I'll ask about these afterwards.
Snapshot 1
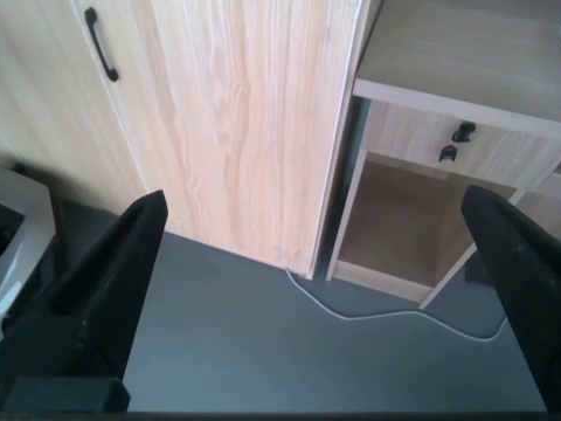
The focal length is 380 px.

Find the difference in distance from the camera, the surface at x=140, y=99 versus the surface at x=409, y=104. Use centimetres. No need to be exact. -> About 16 centimeters.
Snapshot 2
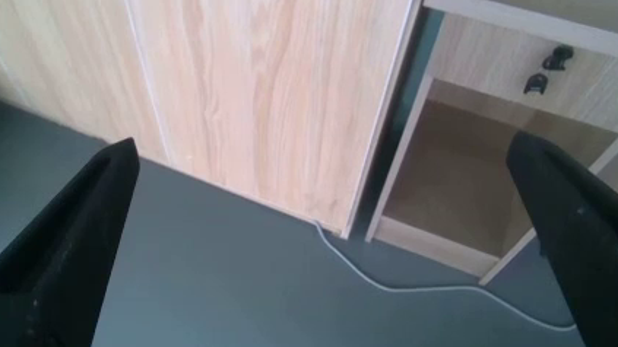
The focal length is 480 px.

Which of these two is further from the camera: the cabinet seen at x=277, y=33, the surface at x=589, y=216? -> Probably the cabinet seen at x=277, y=33.
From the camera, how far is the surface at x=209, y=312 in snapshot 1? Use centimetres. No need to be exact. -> Looks like 105 centimeters.
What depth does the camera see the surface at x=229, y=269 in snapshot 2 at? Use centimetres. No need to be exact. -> Maybe 108 centimeters.
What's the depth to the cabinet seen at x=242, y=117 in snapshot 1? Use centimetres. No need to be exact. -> Close to 67 centimeters.
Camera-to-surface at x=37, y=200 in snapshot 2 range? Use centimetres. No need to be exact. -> It's 113 centimeters away.
